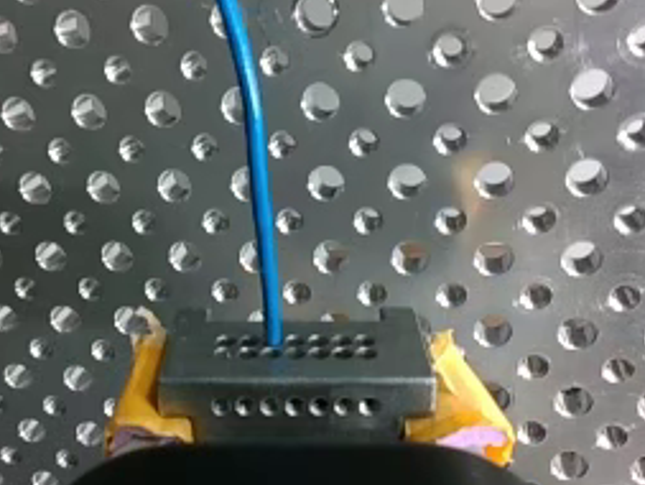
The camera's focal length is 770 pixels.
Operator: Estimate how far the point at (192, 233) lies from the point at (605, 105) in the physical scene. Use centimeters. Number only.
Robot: 10.5
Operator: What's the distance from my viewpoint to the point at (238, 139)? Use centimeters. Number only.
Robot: 19.0
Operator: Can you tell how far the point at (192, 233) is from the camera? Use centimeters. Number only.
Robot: 20.3
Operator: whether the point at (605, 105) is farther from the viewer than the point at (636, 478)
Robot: no
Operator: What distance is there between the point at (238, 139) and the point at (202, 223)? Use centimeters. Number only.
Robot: 2.6
